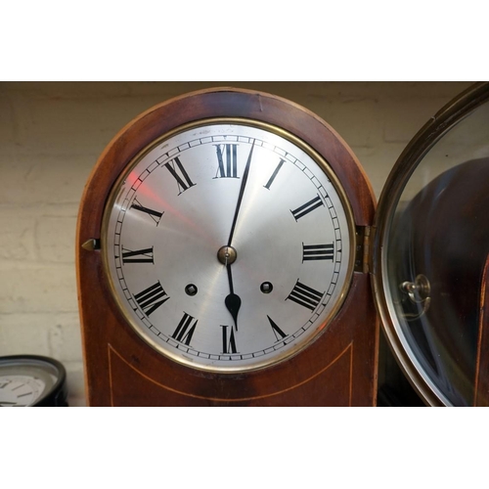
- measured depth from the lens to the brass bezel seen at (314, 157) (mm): 446
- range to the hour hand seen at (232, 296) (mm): 454
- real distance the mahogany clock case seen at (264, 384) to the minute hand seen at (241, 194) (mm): 148
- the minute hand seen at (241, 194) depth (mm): 444
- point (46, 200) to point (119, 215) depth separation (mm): 151
